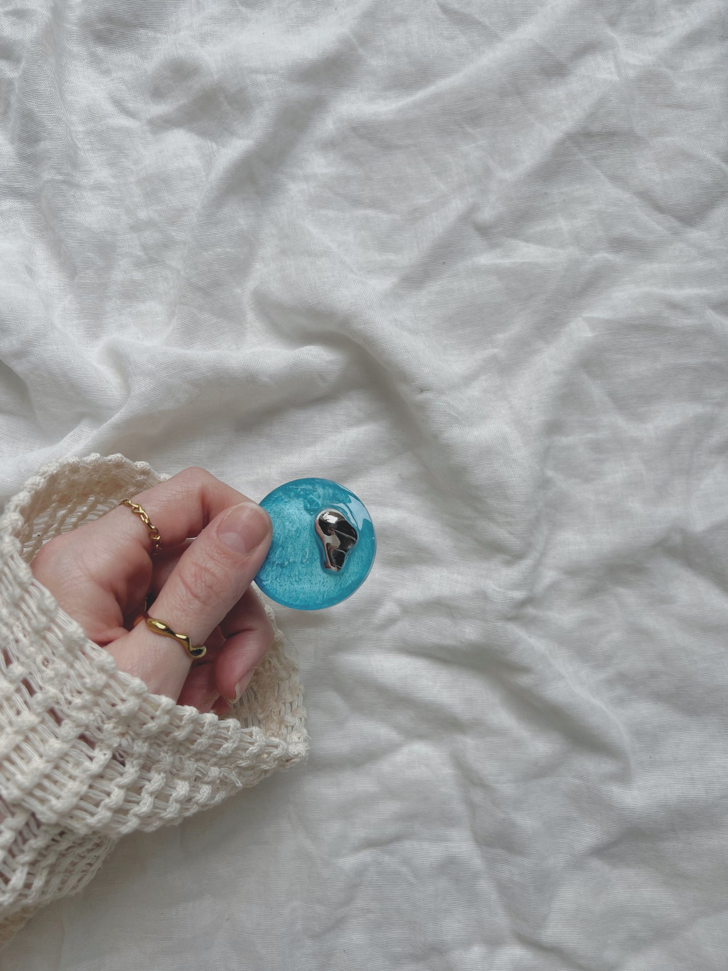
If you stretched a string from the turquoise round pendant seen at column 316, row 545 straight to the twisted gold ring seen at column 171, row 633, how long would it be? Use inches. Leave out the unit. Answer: 2.0
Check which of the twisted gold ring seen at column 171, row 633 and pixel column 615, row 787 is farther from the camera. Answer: pixel column 615, row 787
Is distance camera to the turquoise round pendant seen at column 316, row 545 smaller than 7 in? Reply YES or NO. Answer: NO
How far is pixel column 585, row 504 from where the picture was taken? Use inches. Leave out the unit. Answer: 12.7
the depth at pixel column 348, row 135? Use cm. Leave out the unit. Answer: 33.7
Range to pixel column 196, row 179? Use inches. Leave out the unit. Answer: 13.3
